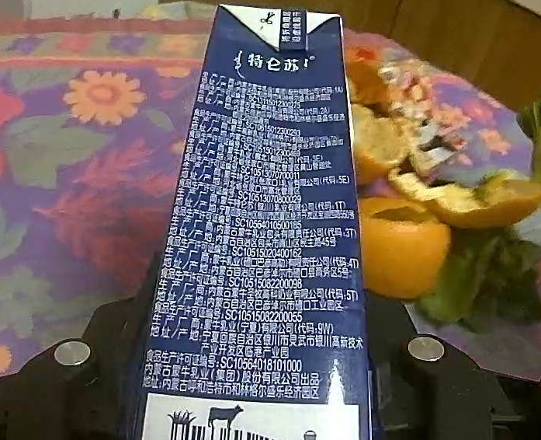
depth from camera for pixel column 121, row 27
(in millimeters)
About 328 millimeters from the camera.

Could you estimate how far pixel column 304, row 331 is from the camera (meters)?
Pixel column 304, row 331 sits about 0.084 meters away.

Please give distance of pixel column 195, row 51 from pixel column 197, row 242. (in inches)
It comes to 10.3 inches.

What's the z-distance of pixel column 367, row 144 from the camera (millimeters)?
Maybe 227 millimeters.

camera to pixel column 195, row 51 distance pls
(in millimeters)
It's 321 millimeters away.

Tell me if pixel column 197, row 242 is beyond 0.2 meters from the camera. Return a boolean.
false

